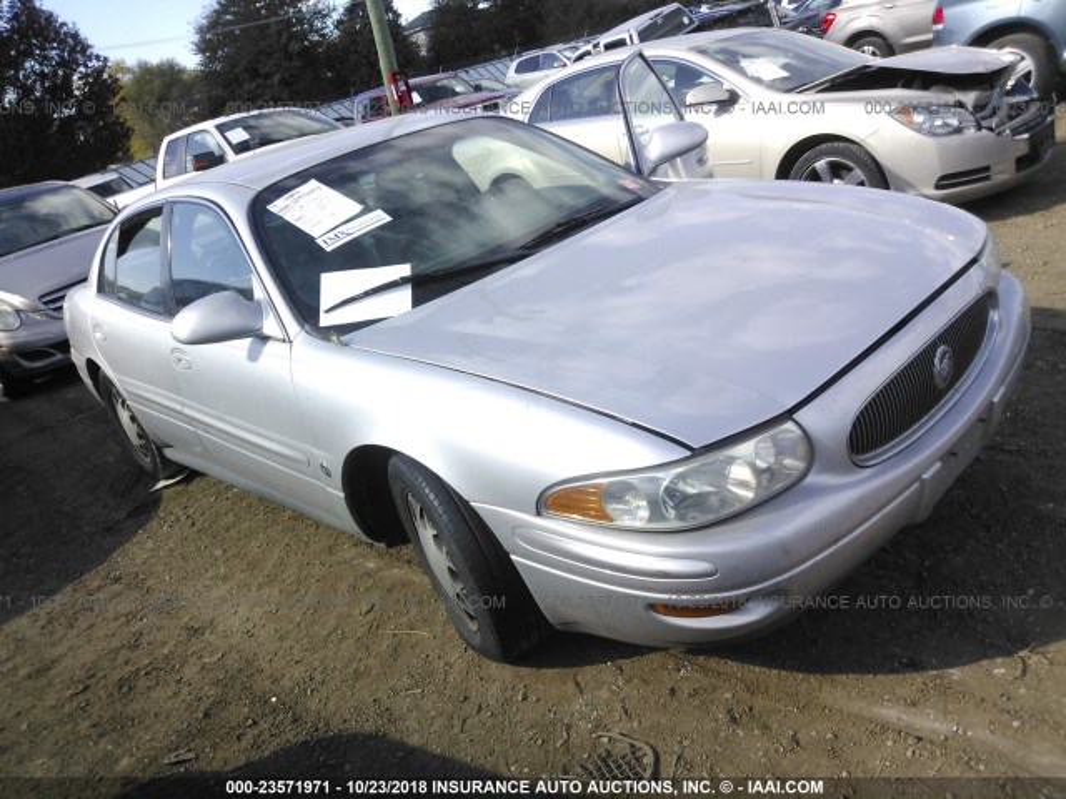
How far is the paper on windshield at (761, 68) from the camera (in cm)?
642.2
